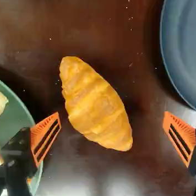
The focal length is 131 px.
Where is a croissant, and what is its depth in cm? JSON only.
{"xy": [97, 104], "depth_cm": 14.4}
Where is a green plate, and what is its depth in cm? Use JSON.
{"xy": [18, 111], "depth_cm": 16.5}
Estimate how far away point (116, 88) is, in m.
0.188
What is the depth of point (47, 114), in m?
0.184
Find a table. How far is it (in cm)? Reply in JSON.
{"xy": [111, 4], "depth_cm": 17.1}
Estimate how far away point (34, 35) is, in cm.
16.7
